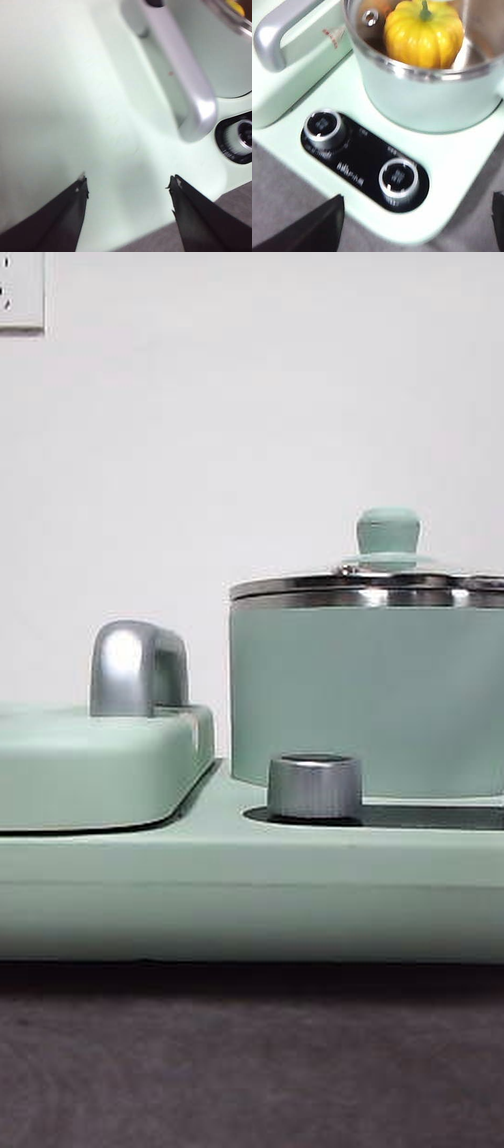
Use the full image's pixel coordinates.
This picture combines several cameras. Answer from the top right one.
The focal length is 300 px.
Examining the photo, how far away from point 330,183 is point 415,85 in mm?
117

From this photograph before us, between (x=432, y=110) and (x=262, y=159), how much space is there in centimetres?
20.9

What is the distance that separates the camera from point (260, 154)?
35.7 cm

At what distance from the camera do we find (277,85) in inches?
11.43

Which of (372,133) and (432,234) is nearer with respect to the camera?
(432,234)

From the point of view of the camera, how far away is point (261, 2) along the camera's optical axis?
1.140 feet

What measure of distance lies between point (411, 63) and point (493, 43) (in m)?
0.08

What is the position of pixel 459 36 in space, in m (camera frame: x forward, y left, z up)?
(0.284, -0.078, 0.086)

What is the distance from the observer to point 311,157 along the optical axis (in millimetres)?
284

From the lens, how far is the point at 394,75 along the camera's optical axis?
8.73 inches

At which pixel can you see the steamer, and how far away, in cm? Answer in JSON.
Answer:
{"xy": [432, 100], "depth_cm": 23.3}

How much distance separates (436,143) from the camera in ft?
0.91

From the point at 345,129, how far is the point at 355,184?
53 millimetres

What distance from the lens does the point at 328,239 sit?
107 mm

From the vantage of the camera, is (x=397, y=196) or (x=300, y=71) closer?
(x=397, y=196)

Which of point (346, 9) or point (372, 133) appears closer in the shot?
point (346, 9)

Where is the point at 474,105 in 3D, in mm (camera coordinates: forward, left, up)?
(244, -80, 17)

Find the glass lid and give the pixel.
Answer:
[491, 13]

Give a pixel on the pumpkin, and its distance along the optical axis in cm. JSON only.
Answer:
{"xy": [423, 32], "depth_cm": 27.8}

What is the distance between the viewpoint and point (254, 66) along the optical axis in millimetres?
301
